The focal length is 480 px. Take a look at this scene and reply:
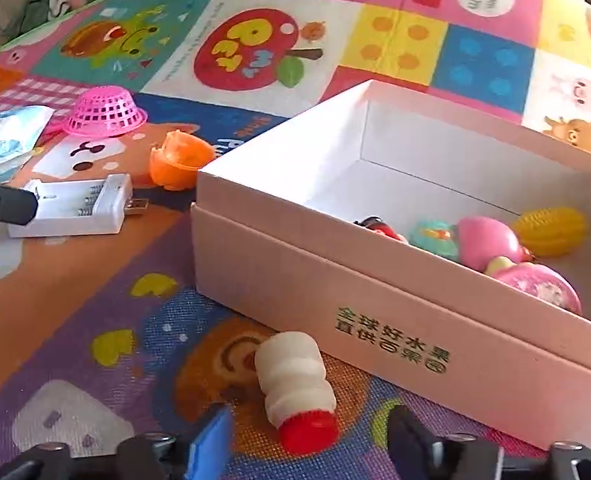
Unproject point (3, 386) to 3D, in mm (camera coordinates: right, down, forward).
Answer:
(-131, 61, 180)

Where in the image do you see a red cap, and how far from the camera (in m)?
[309, 432], 0.161 m

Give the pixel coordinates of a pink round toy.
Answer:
[492,240]

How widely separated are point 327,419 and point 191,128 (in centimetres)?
32.3

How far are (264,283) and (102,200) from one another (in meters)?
0.133

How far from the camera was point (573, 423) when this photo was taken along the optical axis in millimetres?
159

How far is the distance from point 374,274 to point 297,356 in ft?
0.137

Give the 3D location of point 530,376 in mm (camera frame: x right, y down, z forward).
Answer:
(88, 49, 161)

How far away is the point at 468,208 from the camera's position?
1.084 feet

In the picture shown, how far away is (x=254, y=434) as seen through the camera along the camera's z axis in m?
0.176

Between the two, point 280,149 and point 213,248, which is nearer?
point 213,248

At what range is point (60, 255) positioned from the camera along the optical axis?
10.23 inches

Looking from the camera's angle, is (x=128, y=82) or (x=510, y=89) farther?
(x=128, y=82)

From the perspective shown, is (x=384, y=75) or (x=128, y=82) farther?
(x=128, y=82)

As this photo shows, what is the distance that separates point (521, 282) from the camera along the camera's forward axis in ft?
0.596

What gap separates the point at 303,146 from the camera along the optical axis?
0.279 m

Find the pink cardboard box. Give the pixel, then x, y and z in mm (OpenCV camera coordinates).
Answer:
(404, 340), at (43, 39, 184)

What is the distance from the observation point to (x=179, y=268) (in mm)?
255

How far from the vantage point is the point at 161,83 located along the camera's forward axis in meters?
0.517

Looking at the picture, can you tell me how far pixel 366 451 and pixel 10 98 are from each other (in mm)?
573
